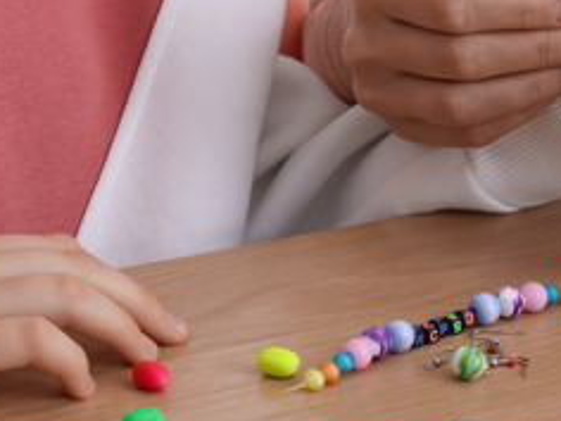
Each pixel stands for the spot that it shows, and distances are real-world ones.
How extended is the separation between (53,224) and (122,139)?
73 millimetres

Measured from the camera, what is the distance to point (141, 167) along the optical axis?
3.88 ft

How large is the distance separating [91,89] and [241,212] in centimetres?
14

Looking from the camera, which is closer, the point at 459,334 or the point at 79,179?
the point at 459,334

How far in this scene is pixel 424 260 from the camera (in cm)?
99

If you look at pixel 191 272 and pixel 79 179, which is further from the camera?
pixel 79 179

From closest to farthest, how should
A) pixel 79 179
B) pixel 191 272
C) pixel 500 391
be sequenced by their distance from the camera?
pixel 500 391, pixel 191 272, pixel 79 179

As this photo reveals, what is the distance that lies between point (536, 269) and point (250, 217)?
0.33 metres

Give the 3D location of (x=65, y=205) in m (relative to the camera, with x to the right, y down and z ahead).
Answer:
(-0.14, 0.00, 1.15)

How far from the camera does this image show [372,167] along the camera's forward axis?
3.76ft

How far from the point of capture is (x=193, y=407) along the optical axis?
32.4 inches

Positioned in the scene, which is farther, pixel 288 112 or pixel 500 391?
pixel 288 112

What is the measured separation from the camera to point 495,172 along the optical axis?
1.05m

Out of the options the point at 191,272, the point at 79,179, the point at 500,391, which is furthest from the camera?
the point at 79,179

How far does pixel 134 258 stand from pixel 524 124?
28cm

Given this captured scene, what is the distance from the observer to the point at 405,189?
3.52 ft

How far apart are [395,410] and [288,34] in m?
0.56

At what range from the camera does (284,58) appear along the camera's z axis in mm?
1287

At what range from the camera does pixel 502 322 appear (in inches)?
35.4

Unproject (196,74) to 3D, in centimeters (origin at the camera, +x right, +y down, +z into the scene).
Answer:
(-6, -9, 120)

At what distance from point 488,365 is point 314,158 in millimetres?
385

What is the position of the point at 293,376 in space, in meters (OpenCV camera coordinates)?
(0.01, 0.08, 0.84)

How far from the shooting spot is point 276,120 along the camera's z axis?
1.27 m
